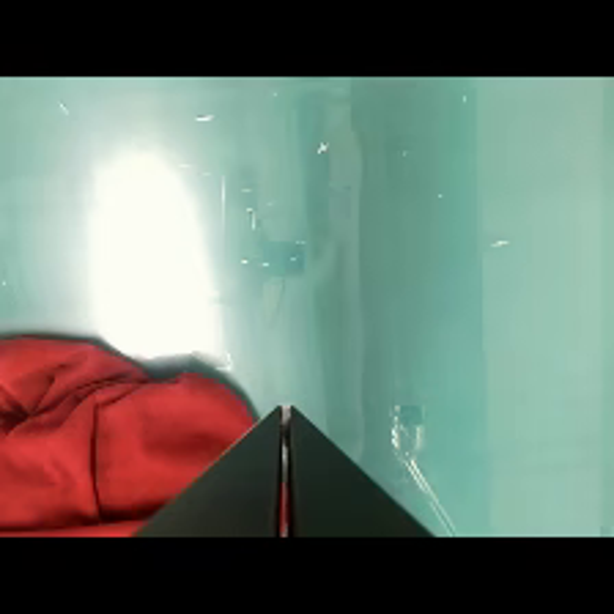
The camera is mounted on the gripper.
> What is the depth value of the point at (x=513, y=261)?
0.369 metres, roughly.
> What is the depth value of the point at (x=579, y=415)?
0.388 metres, roughly.
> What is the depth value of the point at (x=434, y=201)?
0.361 metres, roughly.
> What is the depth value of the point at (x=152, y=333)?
0.369 metres, roughly.
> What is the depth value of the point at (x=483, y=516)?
0.398 metres, roughly.
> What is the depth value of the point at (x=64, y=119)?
0.346 metres, roughly.
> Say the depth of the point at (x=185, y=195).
I'd say 0.356 metres.
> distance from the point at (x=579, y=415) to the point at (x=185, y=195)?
About 0.261 metres.
